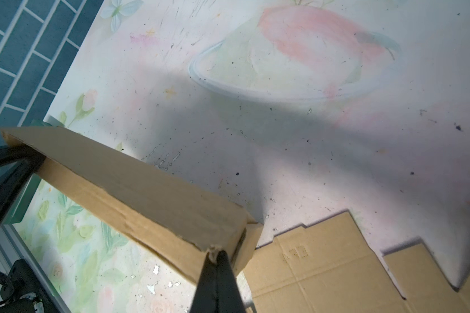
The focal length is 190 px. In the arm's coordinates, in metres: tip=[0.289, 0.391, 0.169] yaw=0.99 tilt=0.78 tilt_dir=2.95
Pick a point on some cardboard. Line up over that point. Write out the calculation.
Cardboard: pixel (319, 271)
Spot straight below the gripper: (257, 225)
Gap right in the picture ≈ 0.063 m
Gap up in the picture ≈ -0.041 m
Picture right, in the arm's axes = (cos(yaw), sin(yaw)) = (cos(0.99), sin(0.99)) = (0.549, 0.836)
Picture up, in the arm's axes = (-sin(yaw), cos(yaw)) = (-0.836, 0.549)
Move = gap right × picture right + gap up × picture up = 0.063 × (0.549, 0.836) + (-0.041) × (-0.836, 0.549) = (0.069, 0.030) m
New position = tip + move = (0.289, 0.391) + (0.069, 0.030) = (0.358, 0.421) m
Length of the move = √(0.069² + 0.030²) = 0.075 m
Lined up before moving (within 0.02 m)? 0.075 ≥ 0.02, so no
